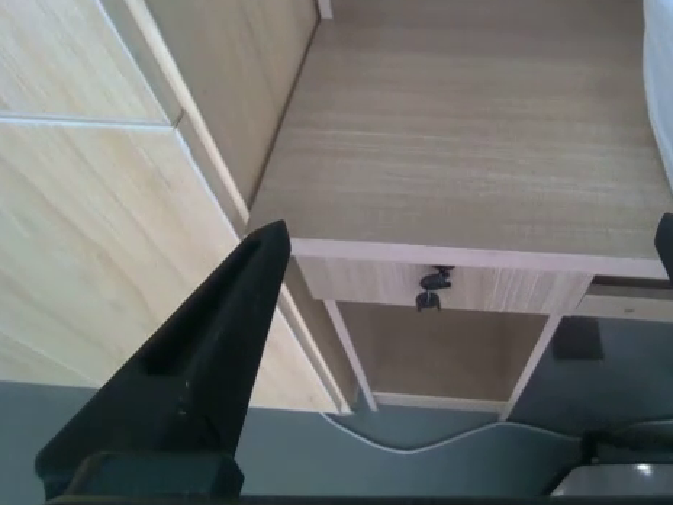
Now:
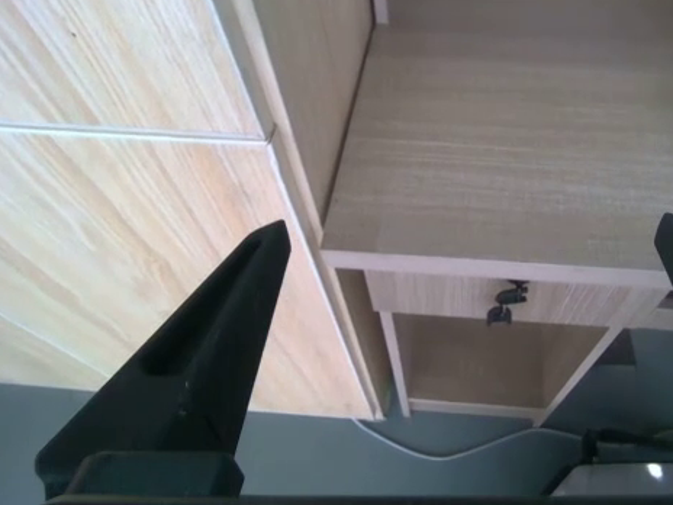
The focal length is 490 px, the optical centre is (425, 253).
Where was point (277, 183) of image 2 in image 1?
[192, 168]
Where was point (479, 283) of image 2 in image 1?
[406, 269]
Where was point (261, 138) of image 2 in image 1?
[167, 123]
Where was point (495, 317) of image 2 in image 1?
[423, 302]
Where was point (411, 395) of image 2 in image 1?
[374, 388]
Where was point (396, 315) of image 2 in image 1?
[340, 304]
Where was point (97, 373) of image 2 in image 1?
[60, 366]
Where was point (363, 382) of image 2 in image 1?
[321, 374]
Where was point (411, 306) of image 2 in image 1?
[348, 294]
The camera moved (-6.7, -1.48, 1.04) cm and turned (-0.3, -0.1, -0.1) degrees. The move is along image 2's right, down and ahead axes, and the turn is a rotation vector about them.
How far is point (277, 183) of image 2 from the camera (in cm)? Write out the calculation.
In image 1: (192, 168)
Lens distortion: small
Without the rotation = (192, 168) rotated by (0.3, 0.1, 0.1) degrees = (193, 165)
Parallax in x = 193 − 277 = -84 px
Pixels from centre = 193 − 425 = -232 px
Depth = (focal length × move right − pixels from centre × move ahead) / parallax = (490 × (-6.7) − (-232) × 1.04) / (-84) = (-3283 − (-241.28)) / (-84) = -3041.72 / (-84) = 36.2 cm
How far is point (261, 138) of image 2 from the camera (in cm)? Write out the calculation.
In image 1: (167, 123)
Lens distortion: small
Without the rotation = (167, 123) rotated by (0.3, 0.1, 0.1) degrees = (168, 120)
Parallax in x = 168 − 261 = -93 px
Pixels from centre = 168 − 425 = -257 px
Depth = (focal length × move right − pixels from centre × move ahead) / parallax = (490 × (-6.7) − (-257) × 1.04) / (-93) = (-3283 − (-267.28)) / (-93) = -3015.72 / (-93) = 32.4 cm
